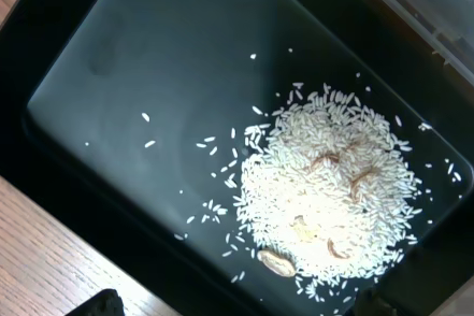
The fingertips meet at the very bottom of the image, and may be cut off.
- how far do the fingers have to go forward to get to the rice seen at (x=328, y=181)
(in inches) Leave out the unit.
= 5
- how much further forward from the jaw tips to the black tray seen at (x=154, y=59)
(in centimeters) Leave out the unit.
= 15
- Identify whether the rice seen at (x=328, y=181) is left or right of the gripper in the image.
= right
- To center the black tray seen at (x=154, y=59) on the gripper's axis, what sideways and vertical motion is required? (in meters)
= 0.05 left; 0.05 up
